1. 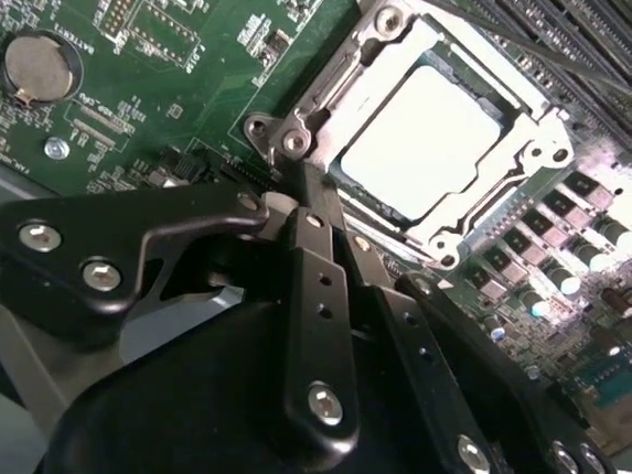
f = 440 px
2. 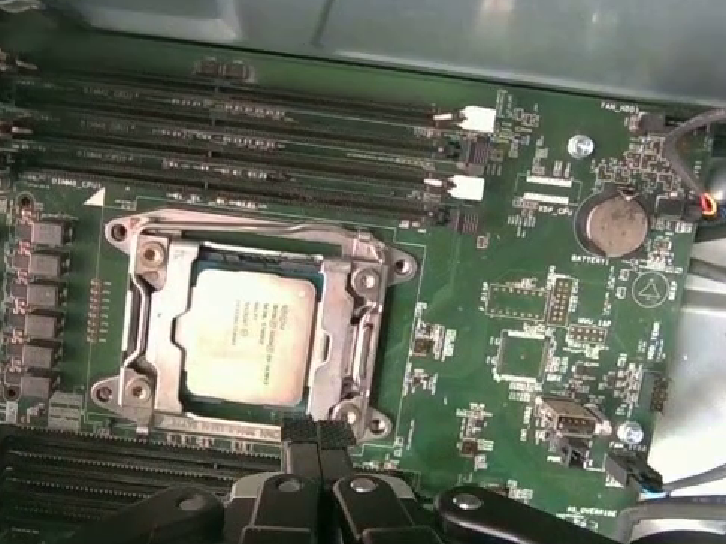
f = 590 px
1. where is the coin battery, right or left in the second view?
Right.
